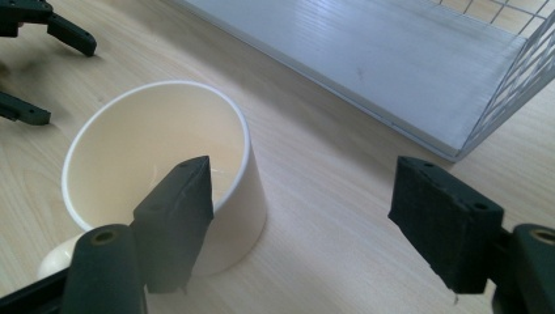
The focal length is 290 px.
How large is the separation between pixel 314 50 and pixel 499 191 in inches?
7.25

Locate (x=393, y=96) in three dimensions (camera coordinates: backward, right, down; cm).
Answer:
(-23.0, 9.4, -4.9)

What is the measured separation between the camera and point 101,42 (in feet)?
0.984

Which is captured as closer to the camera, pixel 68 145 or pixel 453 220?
pixel 453 220

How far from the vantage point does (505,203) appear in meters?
0.200

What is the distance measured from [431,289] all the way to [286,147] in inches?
5.42

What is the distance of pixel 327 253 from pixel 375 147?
9.2cm

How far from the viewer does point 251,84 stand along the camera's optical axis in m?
0.263

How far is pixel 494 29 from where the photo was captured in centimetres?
26.7

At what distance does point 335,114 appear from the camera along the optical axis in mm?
243

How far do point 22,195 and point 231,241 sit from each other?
7.03 inches

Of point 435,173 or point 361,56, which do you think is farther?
point 361,56

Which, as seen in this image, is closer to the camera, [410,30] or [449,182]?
[449,182]

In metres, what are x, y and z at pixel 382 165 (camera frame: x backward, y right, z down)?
(-0.218, 0.081, 0.007)

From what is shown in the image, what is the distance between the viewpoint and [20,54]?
294 mm

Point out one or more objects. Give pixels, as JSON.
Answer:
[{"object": "mug", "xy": [162, 151]}]

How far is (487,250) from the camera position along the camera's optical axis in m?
0.068

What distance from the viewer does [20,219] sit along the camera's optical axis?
205 millimetres
